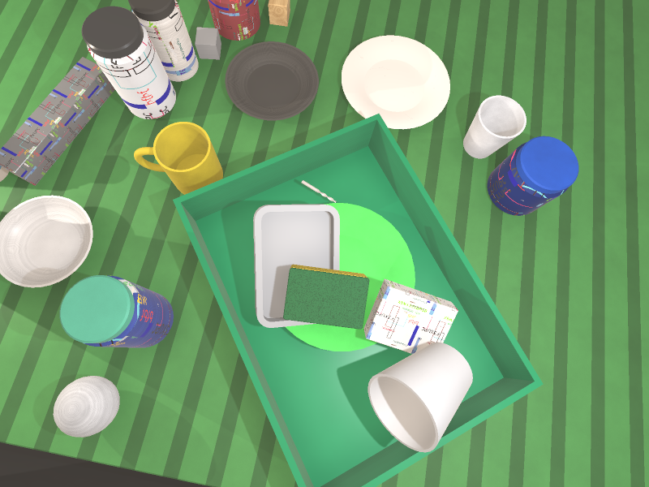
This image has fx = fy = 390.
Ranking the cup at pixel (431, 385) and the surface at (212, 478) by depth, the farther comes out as the surface at (212, 478).
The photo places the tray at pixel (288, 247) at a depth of 494 mm.
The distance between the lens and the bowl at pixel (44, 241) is 536 mm.
